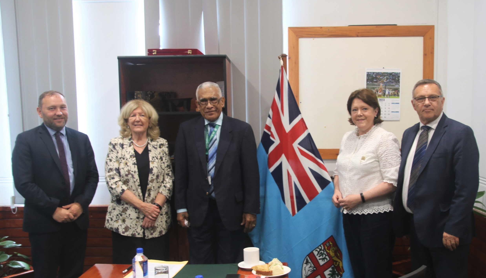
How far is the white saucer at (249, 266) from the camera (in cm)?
151.9
